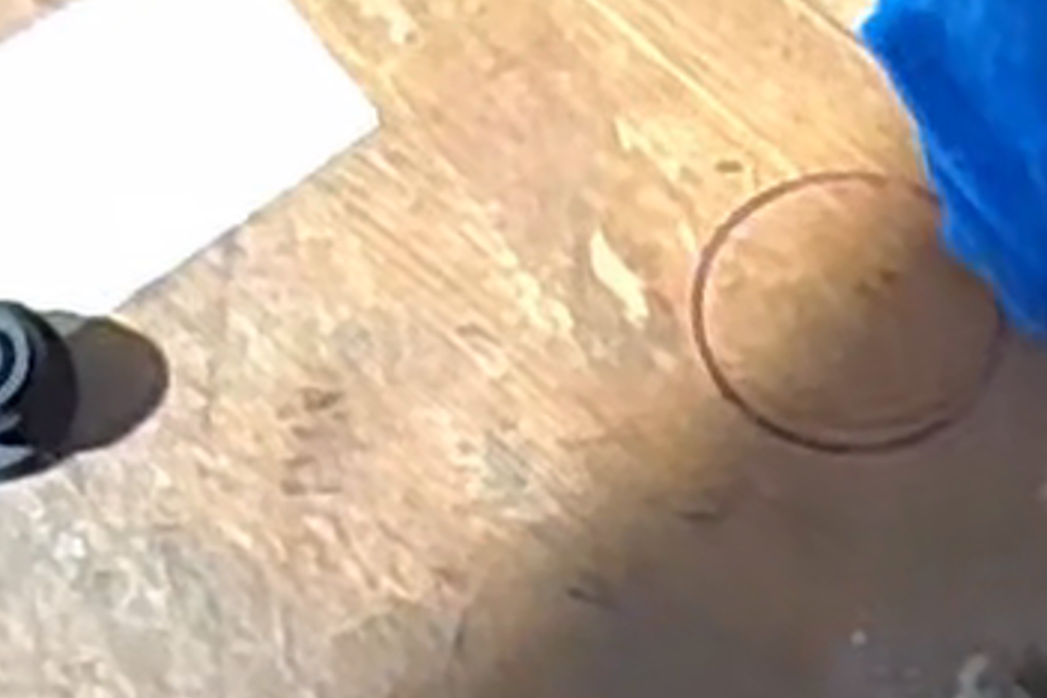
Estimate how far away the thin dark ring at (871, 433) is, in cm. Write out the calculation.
Edges: (684, 320), (1003, 320)
True span: about 7.6 cm
Span in pixels = 1003 - 684 = 319 px
Focal length: about 2380 px
Depth = focal length * true span / span in pixels = 2380 * 7.6 / 319 = 56.7 cm
